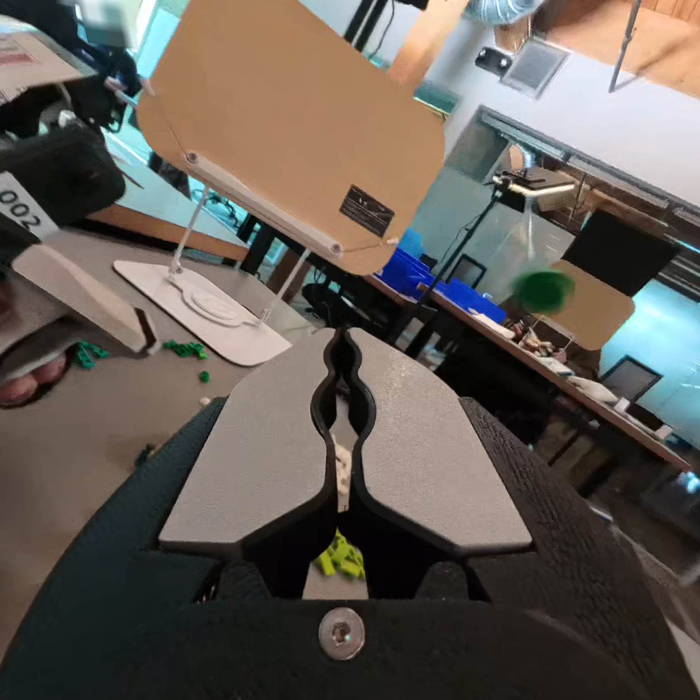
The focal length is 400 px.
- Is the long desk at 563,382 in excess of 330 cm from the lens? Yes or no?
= no
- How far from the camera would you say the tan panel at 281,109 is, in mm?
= 478
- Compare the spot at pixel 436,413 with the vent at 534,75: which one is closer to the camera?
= spot at pixel 436,413
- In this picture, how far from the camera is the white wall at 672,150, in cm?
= 318.8
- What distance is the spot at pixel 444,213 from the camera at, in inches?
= 157.8
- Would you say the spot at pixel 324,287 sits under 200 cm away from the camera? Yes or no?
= no
